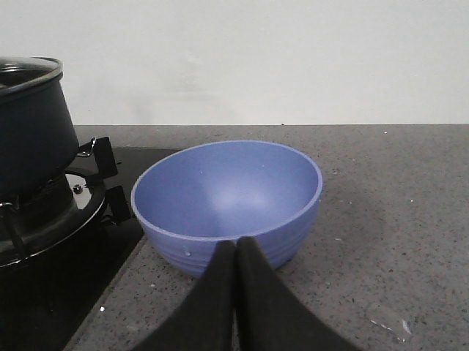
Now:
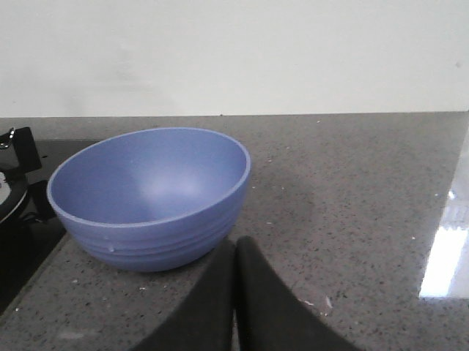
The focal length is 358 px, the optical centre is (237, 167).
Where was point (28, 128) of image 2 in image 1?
[108, 138]
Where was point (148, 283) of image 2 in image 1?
hidden
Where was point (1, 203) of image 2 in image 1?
[84, 207]
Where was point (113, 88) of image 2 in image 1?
[179, 98]
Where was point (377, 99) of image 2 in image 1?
[451, 109]
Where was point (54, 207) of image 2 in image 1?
[138, 216]
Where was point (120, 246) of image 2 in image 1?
[199, 257]
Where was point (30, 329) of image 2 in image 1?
[113, 330]
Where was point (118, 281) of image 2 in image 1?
[191, 288]
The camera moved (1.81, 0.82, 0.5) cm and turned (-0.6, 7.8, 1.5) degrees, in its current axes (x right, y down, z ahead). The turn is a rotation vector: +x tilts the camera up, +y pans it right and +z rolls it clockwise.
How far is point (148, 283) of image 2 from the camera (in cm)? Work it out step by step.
Match in image 1: hidden, so can't triangulate
Estimated depth ≈ 26.5 cm
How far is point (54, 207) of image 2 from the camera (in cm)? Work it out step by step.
Match in image 1: (138, 216)
Lens distortion: small
Without the rotation = (138, 216) rotated by (0.6, -7.8, -1.5) degrees = (85, 218)
Shift in x = 85 - 54 = 31 px
Pixels from centre = 85 - 237 = -152 px
Depth = (focal length * move right - pixels from centre * move ahead) / shift = (358 * 1.81 - (-152) * 0.5) / 31 = (647.98 - (-76)) / 31 = 723.98 / 31 = 23.4 cm
